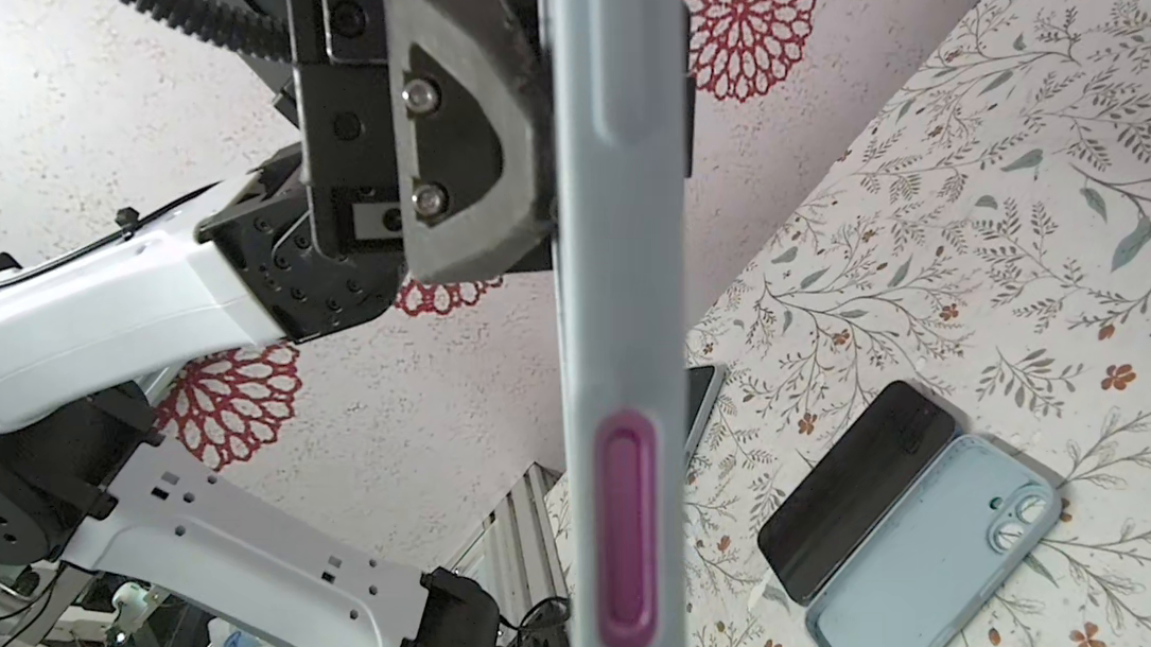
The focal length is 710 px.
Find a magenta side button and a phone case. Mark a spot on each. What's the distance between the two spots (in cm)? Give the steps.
Magenta side button: at (626, 444), depth: about 6.0 cm
Phone case: at (965, 524), depth: about 39.9 cm
Difference in the image plane: about 21.0 cm
Depth difference = 39.9 - 6.0 = 33.9 cm
Straight-line distance = sqrt(difference in the image plane^2 + depth difference^2) = sqrt(21.0^2 + 33.9^2) = 39.9 cm
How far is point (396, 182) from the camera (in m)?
0.176
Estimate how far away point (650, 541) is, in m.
0.062
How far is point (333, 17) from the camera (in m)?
0.159
